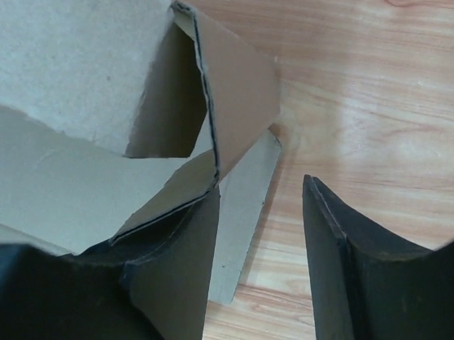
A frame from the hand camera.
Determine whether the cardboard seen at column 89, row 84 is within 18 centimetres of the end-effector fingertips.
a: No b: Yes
b: Yes
